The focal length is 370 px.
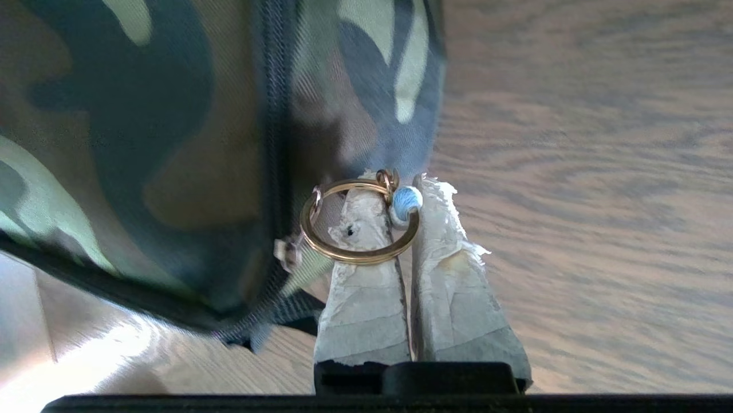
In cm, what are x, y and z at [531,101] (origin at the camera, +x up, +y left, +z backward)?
(6.4, -9.6, -21.8)

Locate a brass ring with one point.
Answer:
(360,220)

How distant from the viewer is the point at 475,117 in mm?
236

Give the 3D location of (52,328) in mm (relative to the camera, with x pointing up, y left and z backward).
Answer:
(-203, 547, -637)

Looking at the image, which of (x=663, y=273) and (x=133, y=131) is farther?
(x=663, y=273)

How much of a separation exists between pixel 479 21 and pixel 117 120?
200 mm

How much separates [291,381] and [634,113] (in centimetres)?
35.8

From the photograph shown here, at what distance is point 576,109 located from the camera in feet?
0.683

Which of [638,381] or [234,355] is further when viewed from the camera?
[234,355]

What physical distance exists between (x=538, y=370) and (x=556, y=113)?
0.167 metres

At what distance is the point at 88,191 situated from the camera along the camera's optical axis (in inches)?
6.25

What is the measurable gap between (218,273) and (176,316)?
0.031m

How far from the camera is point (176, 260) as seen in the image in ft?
0.497

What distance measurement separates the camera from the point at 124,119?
137 mm

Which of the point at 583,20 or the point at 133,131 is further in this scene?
the point at 583,20

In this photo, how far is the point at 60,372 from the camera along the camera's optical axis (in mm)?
662

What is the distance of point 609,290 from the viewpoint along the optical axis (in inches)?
8.64

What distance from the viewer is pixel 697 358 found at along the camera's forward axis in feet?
0.673
